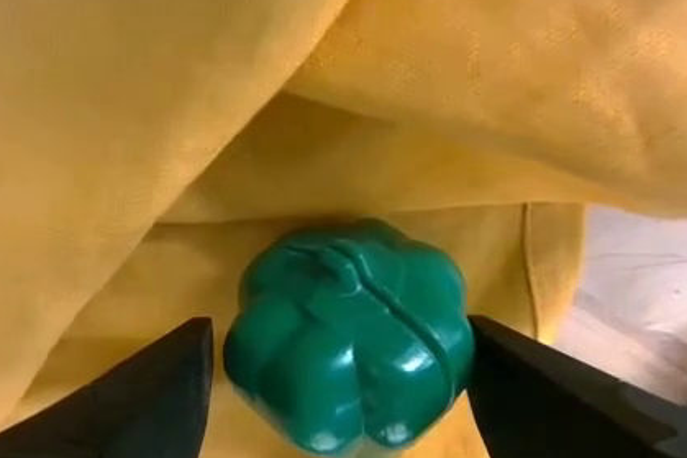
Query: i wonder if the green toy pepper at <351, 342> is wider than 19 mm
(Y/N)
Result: Y
